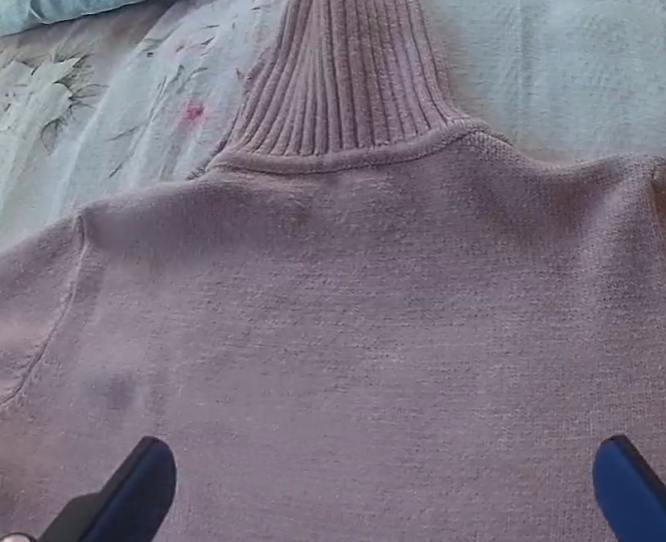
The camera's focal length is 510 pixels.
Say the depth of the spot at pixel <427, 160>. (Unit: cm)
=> The camera sees the spot at pixel <427, 160> at a depth of 24.6 cm.
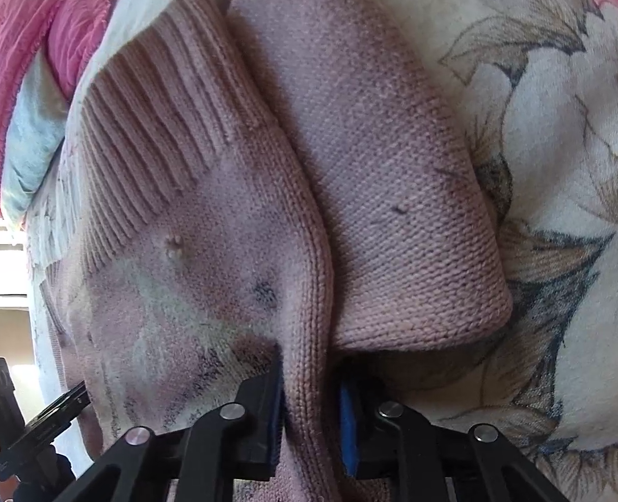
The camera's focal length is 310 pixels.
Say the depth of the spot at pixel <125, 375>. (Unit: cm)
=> The camera sees the spot at pixel <125, 375> at a depth of 15.6 cm.
